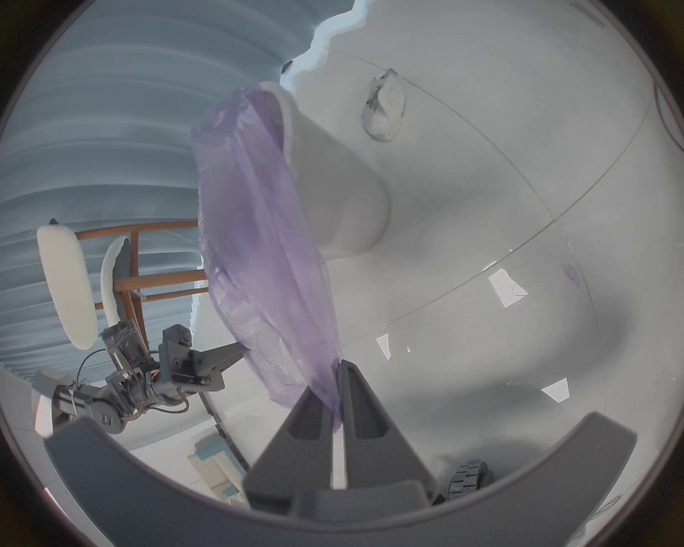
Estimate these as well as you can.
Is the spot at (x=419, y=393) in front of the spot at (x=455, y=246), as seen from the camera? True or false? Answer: False.
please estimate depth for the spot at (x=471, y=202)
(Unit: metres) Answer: 0.248 m.
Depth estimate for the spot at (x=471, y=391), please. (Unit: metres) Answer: 0.263 m.
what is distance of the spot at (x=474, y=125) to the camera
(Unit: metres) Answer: 0.215 m.
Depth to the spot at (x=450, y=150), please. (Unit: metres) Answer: 0.250 m.
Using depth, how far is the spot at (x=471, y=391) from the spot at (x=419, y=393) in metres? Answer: 0.106 m.
